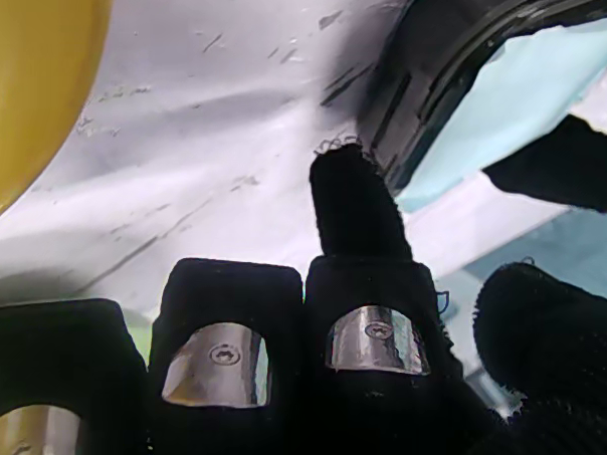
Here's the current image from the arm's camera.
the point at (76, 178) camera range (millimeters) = 111
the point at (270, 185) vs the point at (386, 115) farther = point at (270, 185)
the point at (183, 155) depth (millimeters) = 121
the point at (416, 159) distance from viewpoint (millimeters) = 135
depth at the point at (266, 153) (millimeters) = 139
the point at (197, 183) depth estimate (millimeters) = 134
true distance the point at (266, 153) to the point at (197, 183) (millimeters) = 18
